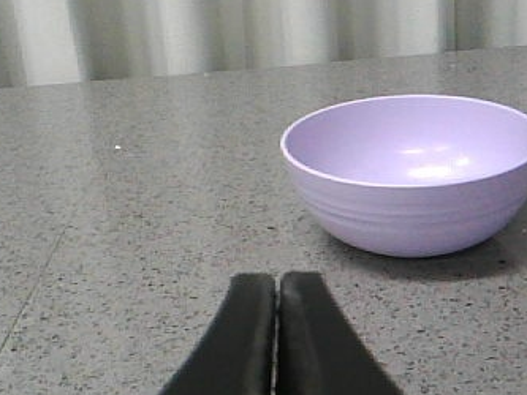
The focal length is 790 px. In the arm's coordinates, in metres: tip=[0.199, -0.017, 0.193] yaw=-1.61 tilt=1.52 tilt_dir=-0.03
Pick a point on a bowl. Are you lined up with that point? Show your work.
Bowl: at (415, 171)
Going straight down, the gripper lands: below the image
Gap right in the image ≈ 0.075 m
Gap up in the image ≈ 0.318 m
Image right, in the arm's axes = (cos(yaw), sin(yaw)) = (cos(-1.61), sin(-1.61)) = (-0.039, -0.999)
Image up, in the arm's axes = (-sin(yaw), cos(yaw)) = (0.999, -0.039)
Move = gap right × image right + gap up × image up = 0.075 × (-0.039, -0.999) + 0.318 × (0.999, -0.039) = (0.315, -0.087) m
New position = tip + move = (0.199, -0.017) + (0.315, -0.087) = (0.514, -0.104) m
Distance to move = √(0.315² + (-0.087)²) = 0.327 m
Lined up (within 0.02 m)? 0.327 ≥ 0.02, so no
